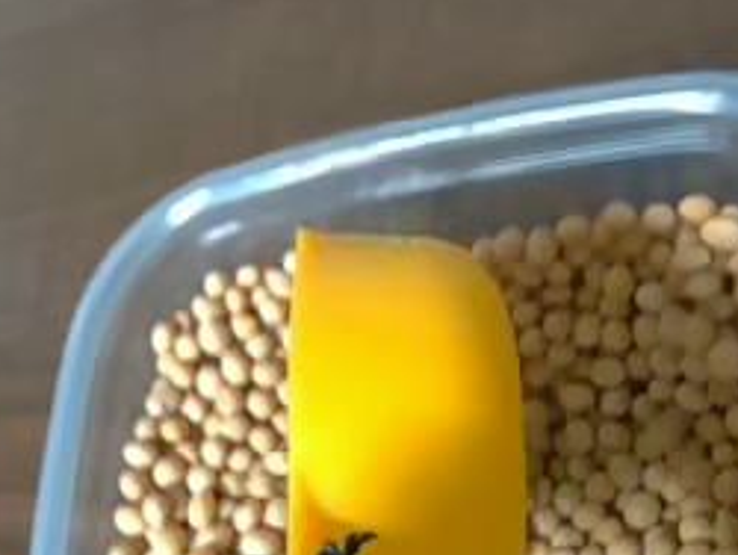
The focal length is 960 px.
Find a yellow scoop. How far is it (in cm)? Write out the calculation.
Position in the image: (405, 441)
Opposite edges: (292, 446), (525, 448)
Span in the image = √((525 − 292)² + (448 − 446)²) = 233 px
Actual span ≈ 3.1 cm
Depth = focal length × actual span ÷ span in the image = 960 × 3.1 ÷ 233 = 12.8 cm
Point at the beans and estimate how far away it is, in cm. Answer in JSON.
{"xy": [698, 456], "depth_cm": 16.9}
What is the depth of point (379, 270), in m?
0.137
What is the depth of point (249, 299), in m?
0.212
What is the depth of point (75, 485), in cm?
19.5
